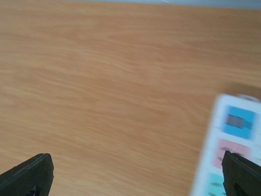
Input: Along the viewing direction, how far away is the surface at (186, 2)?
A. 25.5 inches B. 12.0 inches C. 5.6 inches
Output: B
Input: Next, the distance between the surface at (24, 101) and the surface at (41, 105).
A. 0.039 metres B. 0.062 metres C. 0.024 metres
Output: A
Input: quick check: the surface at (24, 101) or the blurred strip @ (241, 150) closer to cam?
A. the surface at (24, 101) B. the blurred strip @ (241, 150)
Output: B
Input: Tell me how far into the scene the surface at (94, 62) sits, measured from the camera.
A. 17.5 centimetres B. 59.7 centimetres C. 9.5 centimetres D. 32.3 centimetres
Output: D
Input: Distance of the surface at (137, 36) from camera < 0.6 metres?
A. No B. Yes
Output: B
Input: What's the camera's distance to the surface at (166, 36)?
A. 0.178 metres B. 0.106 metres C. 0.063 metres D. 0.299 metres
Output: D
